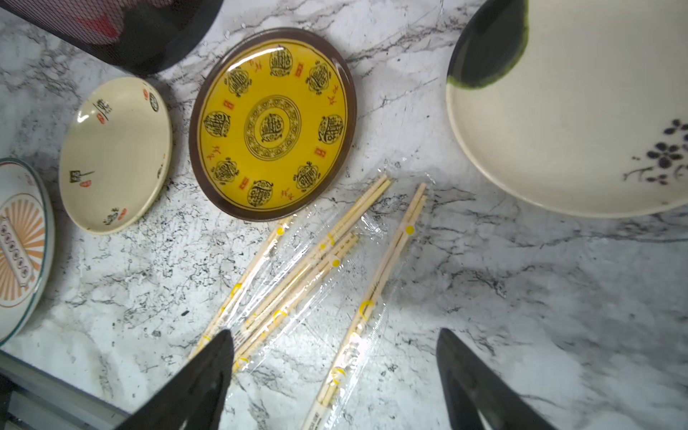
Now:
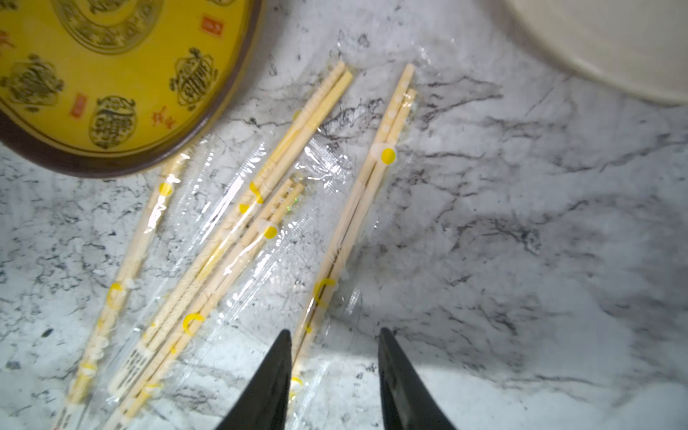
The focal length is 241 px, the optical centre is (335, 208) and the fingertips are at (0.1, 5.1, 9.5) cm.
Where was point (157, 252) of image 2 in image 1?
[265, 268]
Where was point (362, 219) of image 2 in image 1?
[393, 265]
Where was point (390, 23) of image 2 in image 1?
[412, 158]
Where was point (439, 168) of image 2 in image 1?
[439, 236]
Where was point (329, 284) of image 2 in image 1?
[370, 304]
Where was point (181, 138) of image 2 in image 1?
[297, 205]
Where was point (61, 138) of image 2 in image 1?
[233, 198]
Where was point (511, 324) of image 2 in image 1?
[490, 347]
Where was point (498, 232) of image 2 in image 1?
[478, 280]
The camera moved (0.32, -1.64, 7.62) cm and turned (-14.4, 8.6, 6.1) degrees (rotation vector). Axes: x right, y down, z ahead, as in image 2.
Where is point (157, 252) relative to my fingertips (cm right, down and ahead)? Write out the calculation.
Match in image 1: (265, 268)
Lens distortion: small
Without the rotation = (265, 268) rotated by (14.4, -8.6, -6.1) degrees = (231, 217)
Shift in x = 231 - 157 = 74 px
Pixels from centre = 231 - 335 = -104 px
Depth = (focal length * move right - pixels from centre * move ahead) / shift = (241 * 0.32 - (-104) * 7.62) / 74 = (77.12 - (-792.48)) / 74 = 869.6 / 74 = 11.8 cm
Right of the camera = (x - centre x) * depth / focal length = (157 - 335) * 11.8 / 241 = -8.7 cm
Down from the camera = (y - centre y) * depth / focal length = (252 - 208) * 11.8 / 241 = 2.2 cm
Offset = (right, down, depth) - fingertips = (-8.7, 2.2, 11.8) - (0.1, 5.1, 9.5) = (-8.8, -2.9, 2.3) cm
Between the fingers? no
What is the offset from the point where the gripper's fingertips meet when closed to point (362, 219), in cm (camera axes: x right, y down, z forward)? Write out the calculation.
Match in image 1: (393, 265)
Lens distortion: small, but non-square pixels can throw off triangulation
Estimated depth ≈ 10.6 cm
Right of the camera = (x - centre x) * depth / focal length = (362 - 335) * 10.6 / 241 = 1.2 cm
Down from the camera = (y - centre y) * depth / focal length = (219 - 208) * 10.6 / 241 = 0.5 cm
Offset = (right, down, depth) - fingertips = (1.2, 0.5, 10.6) - (0.1, 5.1, 9.5) = (1.1, -4.6, 1.1) cm
Between the fingers? no
